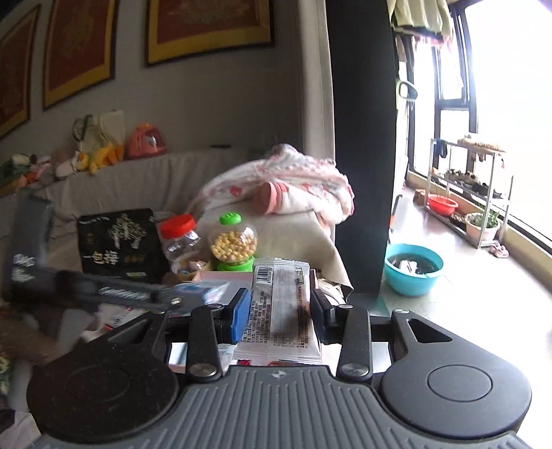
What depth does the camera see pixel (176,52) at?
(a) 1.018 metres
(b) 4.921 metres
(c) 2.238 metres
a
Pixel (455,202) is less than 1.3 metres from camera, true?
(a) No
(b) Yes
a
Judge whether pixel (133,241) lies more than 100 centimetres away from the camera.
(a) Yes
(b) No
b
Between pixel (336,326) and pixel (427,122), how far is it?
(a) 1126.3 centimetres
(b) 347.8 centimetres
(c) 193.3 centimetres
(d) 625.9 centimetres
b
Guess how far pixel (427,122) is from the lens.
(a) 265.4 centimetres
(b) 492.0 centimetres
a
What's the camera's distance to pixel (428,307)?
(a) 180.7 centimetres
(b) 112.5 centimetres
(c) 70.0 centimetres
b
